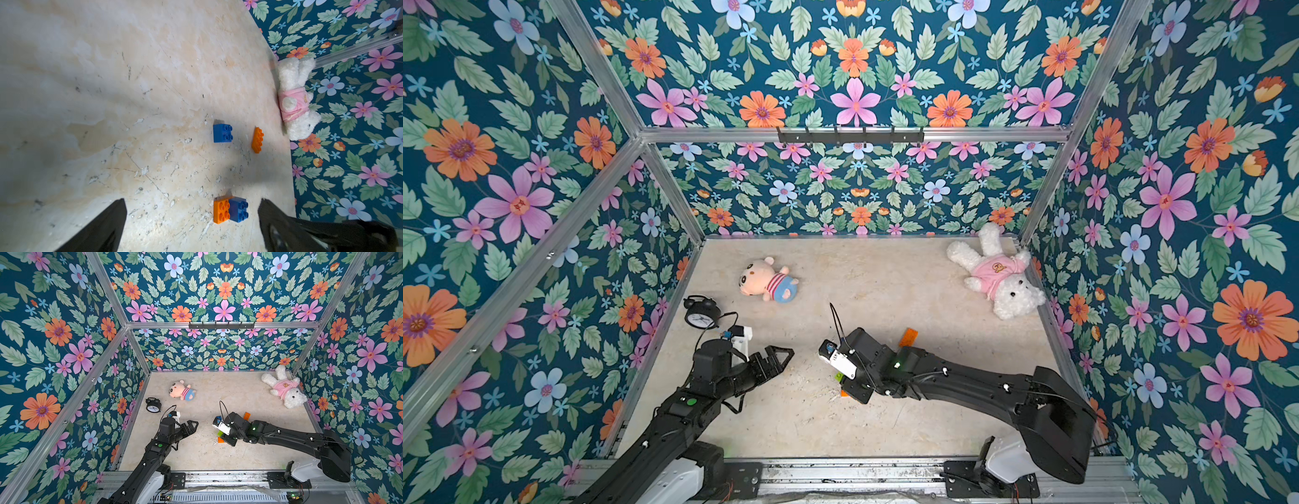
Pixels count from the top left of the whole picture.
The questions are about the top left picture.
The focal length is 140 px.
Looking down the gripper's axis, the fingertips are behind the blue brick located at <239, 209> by 9.4cm.
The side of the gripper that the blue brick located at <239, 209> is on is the right.
